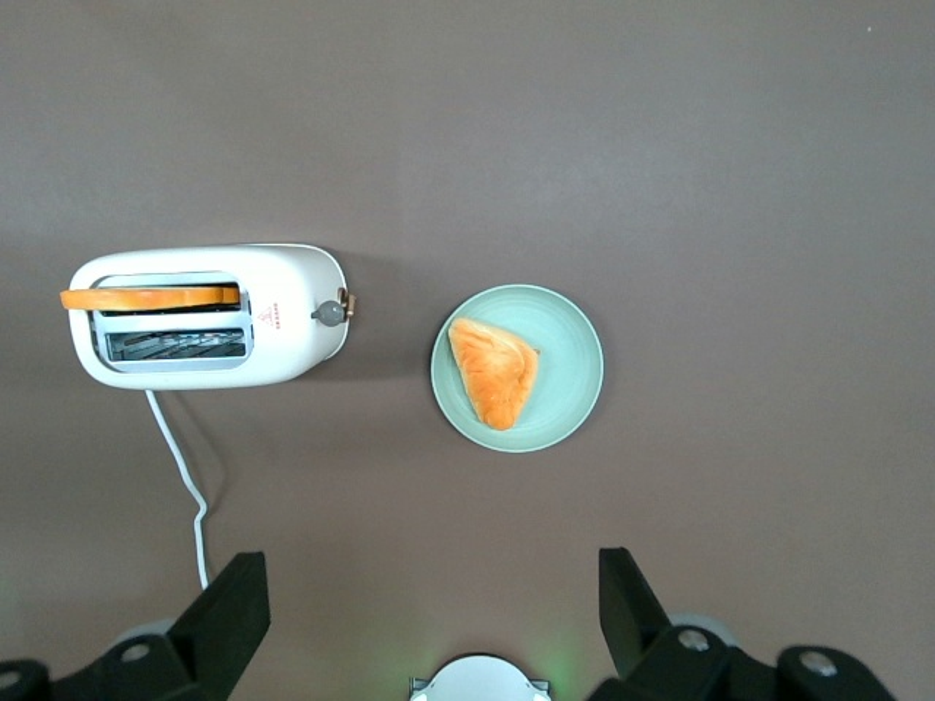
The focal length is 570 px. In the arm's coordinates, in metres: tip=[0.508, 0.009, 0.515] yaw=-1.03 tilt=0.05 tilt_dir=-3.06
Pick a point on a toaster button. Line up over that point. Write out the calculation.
Toaster button: pixel (333, 310)
Going straight down, the gripper lands at: (476, 324)
Offset right in the image ~ -0.130 m
Offset up in the image ~ 0.029 m
Image right, in the arm's axes = (cos(yaw), sin(yaw)) = (cos(-1.03), sin(-1.03)) = (0.515, -0.857)
Image up, in the arm's axes = (-sin(yaw), cos(yaw)) = (0.857, 0.515)
Move = offset right * image right + offset up * image up = -0.130 * (0.515, -0.857) + 0.029 * (0.857, 0.515) = (-0.042, 0.126) m
New position = tip + move = (0.508, 0.009) + (-0.042, 0.126) = (0.466, 0.135) m
Length of the move = sqrt((-0.042)**2 + 0.126**2) = 0.133 m
Already lined up (within 0.02 m)? 0.133 >= 0.02, so no
